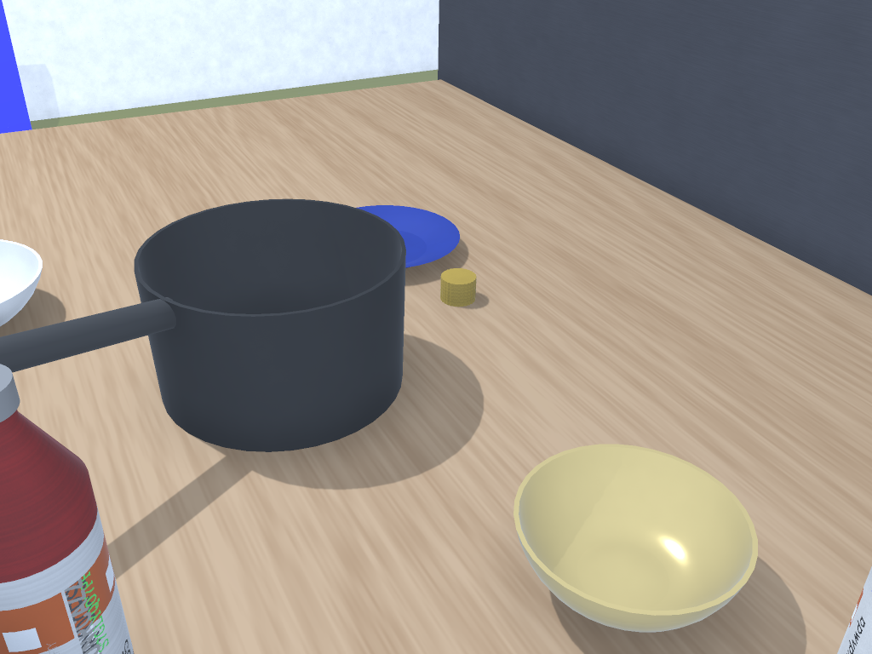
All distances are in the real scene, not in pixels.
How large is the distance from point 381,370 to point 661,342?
26.9 cm

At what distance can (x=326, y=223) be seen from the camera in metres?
0.724

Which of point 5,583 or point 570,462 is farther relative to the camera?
point 570,462

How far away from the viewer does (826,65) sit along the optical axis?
32.23 inches

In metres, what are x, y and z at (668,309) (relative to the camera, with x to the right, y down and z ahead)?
(0.221, -0.017, 0.802)

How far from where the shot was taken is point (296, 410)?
59.5cm

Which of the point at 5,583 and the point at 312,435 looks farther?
the point at 312,435

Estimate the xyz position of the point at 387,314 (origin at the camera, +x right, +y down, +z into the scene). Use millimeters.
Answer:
(-35, -9, 610)

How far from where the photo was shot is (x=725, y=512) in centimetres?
50.9

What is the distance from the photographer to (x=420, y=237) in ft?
3.023

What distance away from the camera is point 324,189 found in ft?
3.435

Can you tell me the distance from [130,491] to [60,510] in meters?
0.222

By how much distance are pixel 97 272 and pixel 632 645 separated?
630mm

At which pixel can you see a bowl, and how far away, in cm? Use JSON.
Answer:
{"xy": [634, 536], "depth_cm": 53.7}

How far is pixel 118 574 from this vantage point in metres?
0.510

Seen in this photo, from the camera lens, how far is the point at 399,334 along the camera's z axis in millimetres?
648

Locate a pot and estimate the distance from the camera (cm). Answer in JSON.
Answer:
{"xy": [258, 356], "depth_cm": 56.6}

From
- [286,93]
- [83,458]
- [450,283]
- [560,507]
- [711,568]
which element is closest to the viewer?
[711,568]

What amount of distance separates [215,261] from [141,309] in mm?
174
